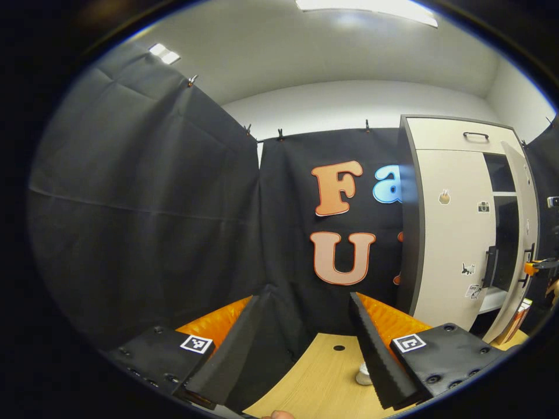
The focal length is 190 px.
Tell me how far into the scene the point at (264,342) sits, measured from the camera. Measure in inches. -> 31.4in
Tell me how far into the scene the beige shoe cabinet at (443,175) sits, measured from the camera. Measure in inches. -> 15.1in
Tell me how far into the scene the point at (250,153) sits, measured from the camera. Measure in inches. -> 42.5in
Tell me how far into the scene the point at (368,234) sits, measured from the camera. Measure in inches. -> 33.2in
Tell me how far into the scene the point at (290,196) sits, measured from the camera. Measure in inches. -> 43.7in
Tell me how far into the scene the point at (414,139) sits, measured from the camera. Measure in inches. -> 17.3in
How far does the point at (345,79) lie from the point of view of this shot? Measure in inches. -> 66.8in
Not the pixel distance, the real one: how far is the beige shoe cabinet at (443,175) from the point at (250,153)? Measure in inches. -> 39.1in
